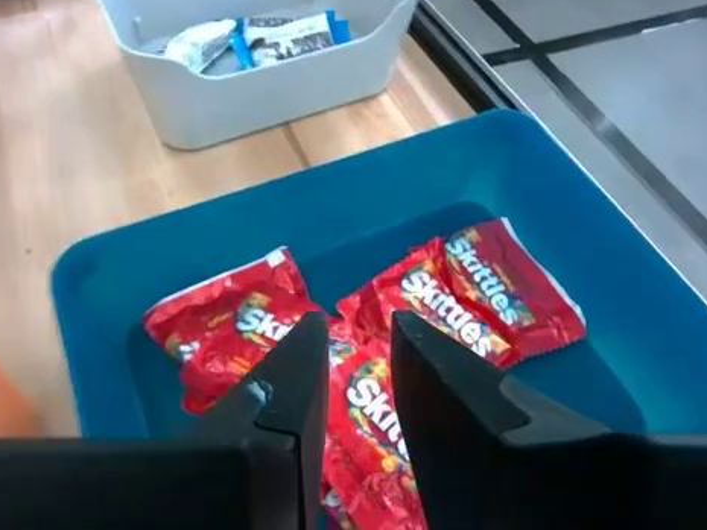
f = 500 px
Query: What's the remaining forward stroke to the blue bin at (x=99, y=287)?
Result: About 11.4 centimeters.
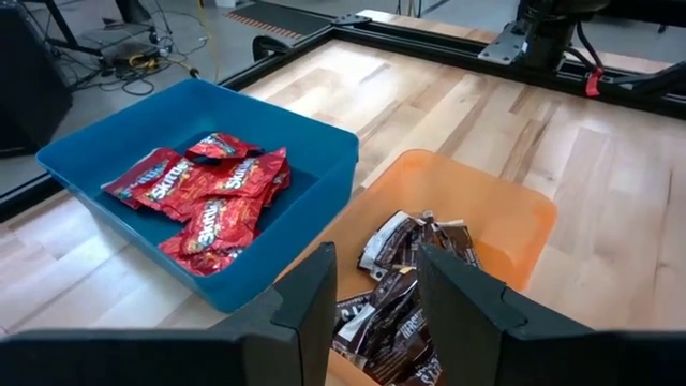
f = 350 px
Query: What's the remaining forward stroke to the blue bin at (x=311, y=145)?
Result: About 26.0 centimeters.
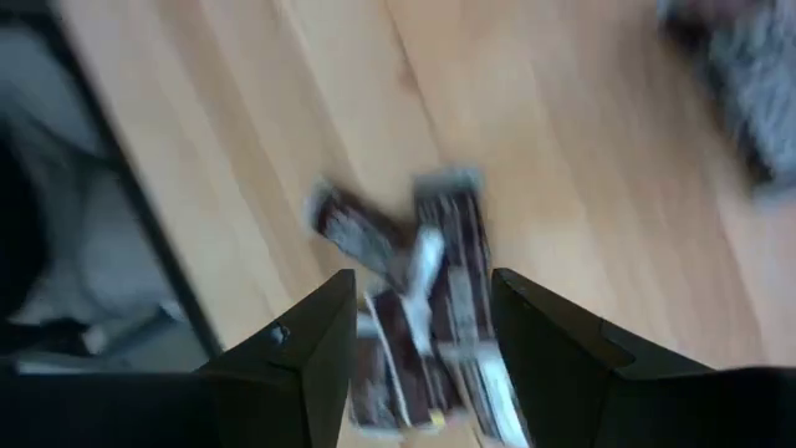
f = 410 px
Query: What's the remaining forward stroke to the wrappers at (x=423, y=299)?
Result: About 6.6 centimeters.
